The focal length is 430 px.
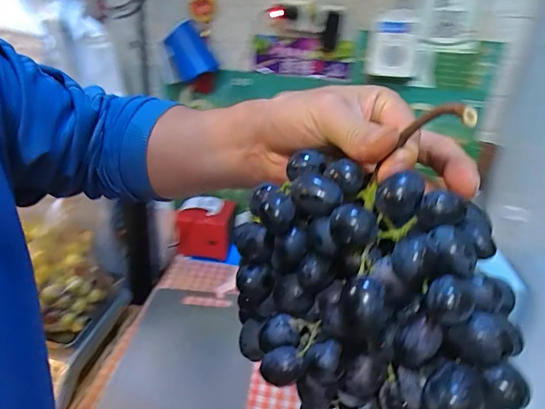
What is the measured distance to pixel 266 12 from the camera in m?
0.87

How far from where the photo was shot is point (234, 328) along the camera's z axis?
94.5 cm

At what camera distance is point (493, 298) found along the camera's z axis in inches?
7.63

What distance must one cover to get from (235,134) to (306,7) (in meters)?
0.61

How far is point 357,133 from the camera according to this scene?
0.815 ft

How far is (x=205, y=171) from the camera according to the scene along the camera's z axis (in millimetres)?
354

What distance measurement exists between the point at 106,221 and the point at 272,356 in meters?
0.94

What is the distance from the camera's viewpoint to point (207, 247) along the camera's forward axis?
103.8 cm

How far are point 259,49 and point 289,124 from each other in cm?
71.8

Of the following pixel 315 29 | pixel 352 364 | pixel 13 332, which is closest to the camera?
pixel 352 364

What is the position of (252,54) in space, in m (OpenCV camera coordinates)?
(-0.044, -0.329, 0.944)

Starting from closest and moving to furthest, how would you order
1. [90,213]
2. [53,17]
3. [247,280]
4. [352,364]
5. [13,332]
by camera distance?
1. [352,364]
2. [247,280]
3. [13,332]
4. [53,17]
5. [90,213]

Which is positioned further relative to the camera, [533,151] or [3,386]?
[533,151]

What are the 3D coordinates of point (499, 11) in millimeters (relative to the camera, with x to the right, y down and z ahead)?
(433, -367, 819)

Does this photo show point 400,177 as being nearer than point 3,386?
Yes

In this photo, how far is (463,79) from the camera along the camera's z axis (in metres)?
0.90

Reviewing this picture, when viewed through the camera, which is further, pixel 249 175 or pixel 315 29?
pixel 315 29

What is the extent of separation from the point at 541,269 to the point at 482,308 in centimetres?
79.1

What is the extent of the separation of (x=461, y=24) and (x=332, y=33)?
0.25 metres

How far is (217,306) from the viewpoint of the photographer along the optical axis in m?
0.94

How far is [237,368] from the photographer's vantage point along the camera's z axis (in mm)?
926

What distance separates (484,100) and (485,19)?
0.16 m

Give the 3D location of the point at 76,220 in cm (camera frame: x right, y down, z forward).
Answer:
(-43.8, 3.6, 96.1)
